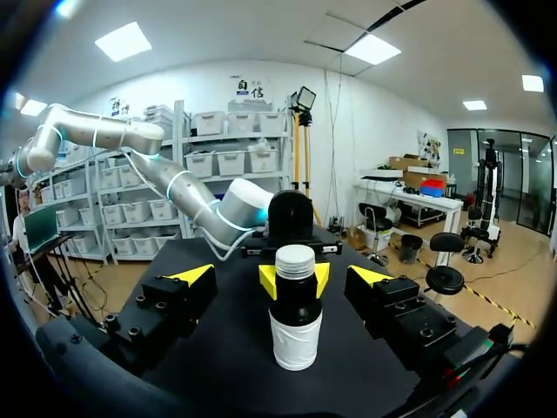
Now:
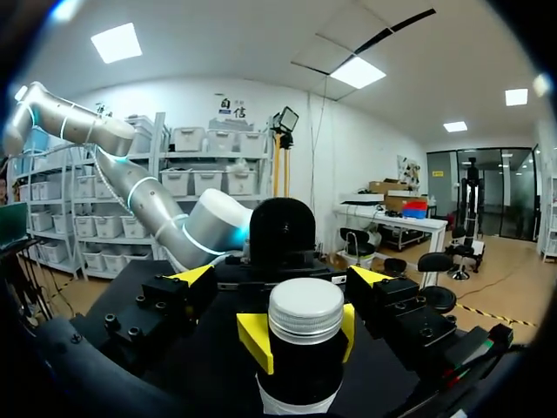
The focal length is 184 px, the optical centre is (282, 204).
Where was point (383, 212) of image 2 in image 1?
[401, 189]
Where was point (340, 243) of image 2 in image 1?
[360, 217]
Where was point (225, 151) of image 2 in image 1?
[246, 132]
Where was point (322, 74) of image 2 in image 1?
[337, 51]
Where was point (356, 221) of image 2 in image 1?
[376, 196]
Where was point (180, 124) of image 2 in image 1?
[199, 108]
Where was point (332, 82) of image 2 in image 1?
[347, 58]
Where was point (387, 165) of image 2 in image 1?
[408, 140]
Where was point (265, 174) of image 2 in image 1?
[286, 152]
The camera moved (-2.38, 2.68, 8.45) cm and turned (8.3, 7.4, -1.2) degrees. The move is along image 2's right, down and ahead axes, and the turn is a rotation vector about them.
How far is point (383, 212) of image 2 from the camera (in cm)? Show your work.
In image 1: (401, 189)
Lens distortion: too large to triangulate
Estimated depth ≈ 185.4 cm
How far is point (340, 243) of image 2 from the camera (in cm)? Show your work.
In image 1: (360, 217)
Lens distortion: small
Without the rotation = (360, 217) rotated by (-8.3, -7.4, 1.2) degrees = (334, 244)
Shift in x = 334 - 340 = -6 px, too small to triangulate
Estimated depth ≈ 285.2 cm
